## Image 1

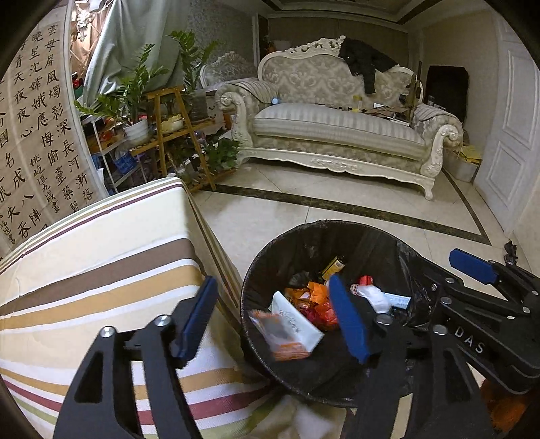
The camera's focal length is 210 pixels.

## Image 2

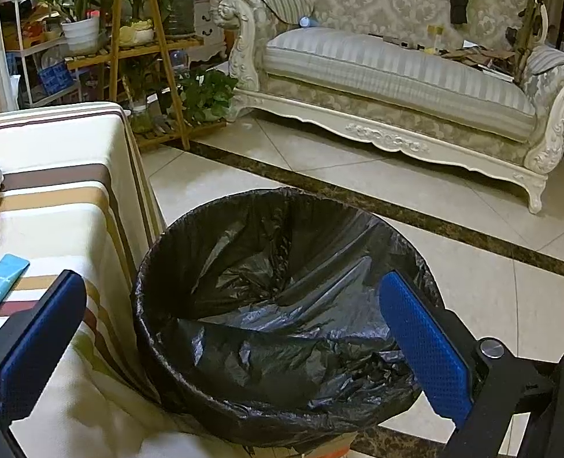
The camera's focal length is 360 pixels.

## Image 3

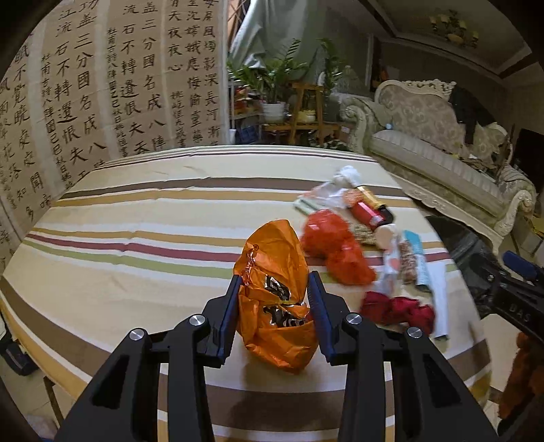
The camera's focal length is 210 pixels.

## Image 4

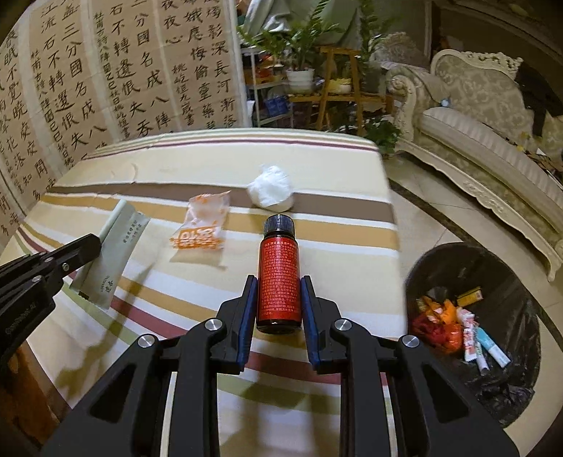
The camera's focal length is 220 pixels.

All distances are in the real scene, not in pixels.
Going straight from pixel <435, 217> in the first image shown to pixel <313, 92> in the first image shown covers 148cm.
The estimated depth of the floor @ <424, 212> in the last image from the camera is 108cm.
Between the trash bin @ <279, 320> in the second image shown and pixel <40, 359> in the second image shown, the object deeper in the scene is the trash bin @ <279, 320> in the second image shown.
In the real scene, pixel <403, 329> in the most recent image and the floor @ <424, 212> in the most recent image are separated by 121cm, point to point.
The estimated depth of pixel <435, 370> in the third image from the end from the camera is 8cm.
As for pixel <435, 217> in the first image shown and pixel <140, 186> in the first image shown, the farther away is pixel <435, 217> in the first image shown.
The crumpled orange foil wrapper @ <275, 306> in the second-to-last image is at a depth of 10cm.
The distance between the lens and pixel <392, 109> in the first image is 122cm.
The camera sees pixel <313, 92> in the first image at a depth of 159cm.
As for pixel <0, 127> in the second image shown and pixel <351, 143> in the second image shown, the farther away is pixel <351, 143> in the second image shown.
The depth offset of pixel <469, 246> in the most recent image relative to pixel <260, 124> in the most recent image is -105cm.
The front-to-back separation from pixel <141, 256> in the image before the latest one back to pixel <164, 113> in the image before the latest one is 57cm.
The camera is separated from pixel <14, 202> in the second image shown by 24cm.
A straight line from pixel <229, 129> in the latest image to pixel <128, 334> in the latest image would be 36cm long.
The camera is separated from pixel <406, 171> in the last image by 135cm.
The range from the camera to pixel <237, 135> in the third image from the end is 165cm.
